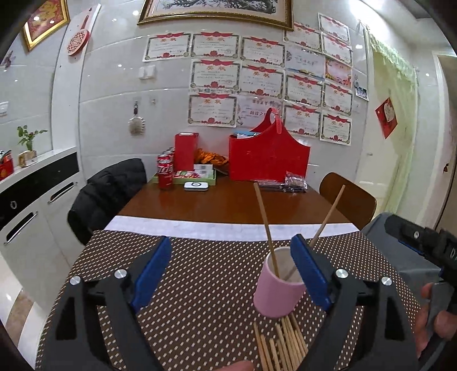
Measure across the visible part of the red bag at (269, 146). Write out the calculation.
True size ≈ 26.7 cm
Edge pixels: (268, 180), (270, 125)
Size in the image = √((270 - 268)² + (180 - 125)²) = 55 px
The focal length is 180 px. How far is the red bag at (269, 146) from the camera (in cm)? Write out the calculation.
Distance from the camera = focal length · true size / size in the image = 180 · 26.7 / 55 = 87.4 cm
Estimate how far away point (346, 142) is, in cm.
101.7
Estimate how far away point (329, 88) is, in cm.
86.4
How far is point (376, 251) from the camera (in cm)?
38.4
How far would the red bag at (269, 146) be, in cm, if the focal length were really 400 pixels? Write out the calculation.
Distance from the camera = focal length · true size / size in the image = 400 · 26.7 / 55 = 194.2 cm
